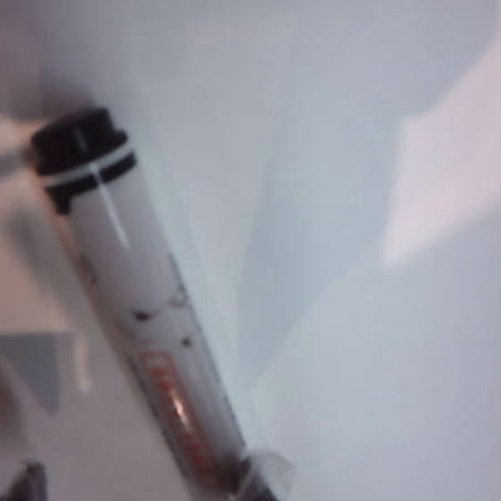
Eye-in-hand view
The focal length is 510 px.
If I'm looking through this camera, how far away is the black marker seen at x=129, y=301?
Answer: 0.093 metres
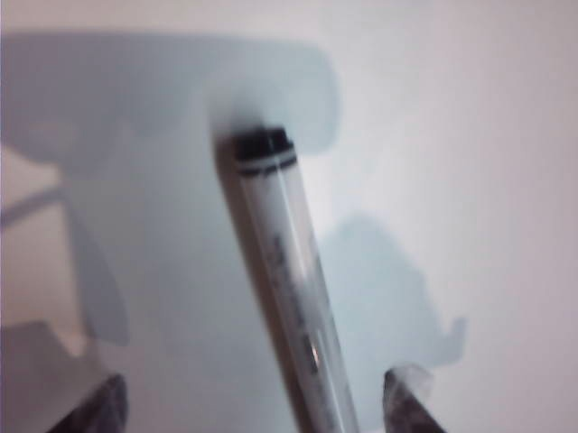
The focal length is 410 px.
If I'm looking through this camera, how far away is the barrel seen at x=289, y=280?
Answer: 0.115 metres
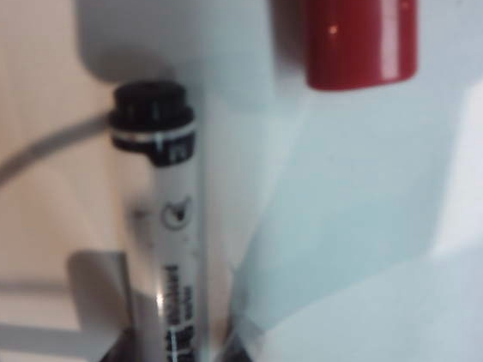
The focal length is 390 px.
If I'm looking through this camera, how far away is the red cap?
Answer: 0.053 metres
